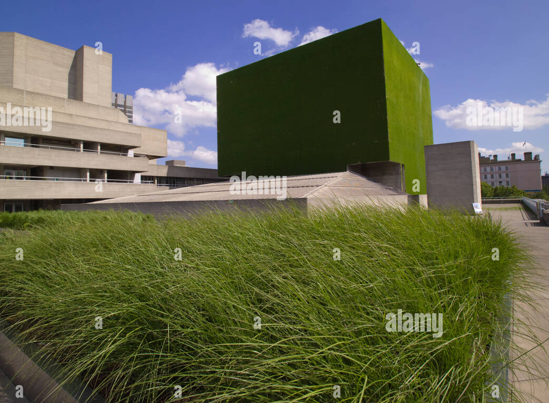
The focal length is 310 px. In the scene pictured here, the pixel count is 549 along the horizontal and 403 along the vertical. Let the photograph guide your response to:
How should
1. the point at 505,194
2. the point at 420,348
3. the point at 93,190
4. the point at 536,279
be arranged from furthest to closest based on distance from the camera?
the point at 505,194, the point at 93,190, the point at 536,279, the point at 420,348

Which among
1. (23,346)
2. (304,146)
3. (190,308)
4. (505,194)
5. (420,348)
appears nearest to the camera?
(420,348)

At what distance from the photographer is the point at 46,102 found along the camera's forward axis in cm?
2681

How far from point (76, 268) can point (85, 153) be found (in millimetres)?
28656

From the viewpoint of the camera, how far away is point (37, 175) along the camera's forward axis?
26.2 metres

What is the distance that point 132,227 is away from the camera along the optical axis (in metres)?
4.56

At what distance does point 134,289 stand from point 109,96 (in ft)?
123

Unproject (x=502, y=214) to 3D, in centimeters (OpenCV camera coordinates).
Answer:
(1398, 82, 1997)

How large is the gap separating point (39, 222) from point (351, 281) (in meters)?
11.4

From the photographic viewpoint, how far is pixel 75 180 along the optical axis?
2701 centimetres

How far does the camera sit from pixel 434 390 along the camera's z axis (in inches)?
59.5

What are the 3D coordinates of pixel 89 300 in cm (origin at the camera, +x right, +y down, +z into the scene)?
(-153, 82, 247)

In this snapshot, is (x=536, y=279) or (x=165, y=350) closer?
(x=165, y=350)

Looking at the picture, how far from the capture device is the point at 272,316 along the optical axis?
1965 millimetres

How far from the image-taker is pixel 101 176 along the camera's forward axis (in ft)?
96.6

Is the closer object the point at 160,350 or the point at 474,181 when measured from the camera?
the point at 160,350

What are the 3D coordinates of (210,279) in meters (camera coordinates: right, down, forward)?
(-0.51, 0.62, 2.43)

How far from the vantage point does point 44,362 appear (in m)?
2.25

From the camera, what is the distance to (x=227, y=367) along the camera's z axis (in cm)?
173

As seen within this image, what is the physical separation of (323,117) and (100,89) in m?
27.7

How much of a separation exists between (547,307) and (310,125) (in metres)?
14.5

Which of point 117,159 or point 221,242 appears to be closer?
point 221,242

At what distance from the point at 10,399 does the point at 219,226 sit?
99.6 inches
